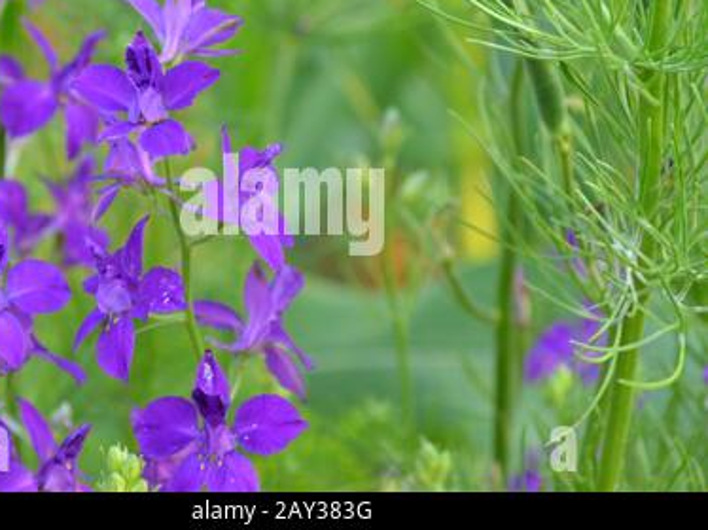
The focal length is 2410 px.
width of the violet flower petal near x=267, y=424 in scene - 1 cm
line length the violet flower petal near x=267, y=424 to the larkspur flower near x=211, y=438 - 1 cm
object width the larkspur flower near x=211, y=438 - 3 cm
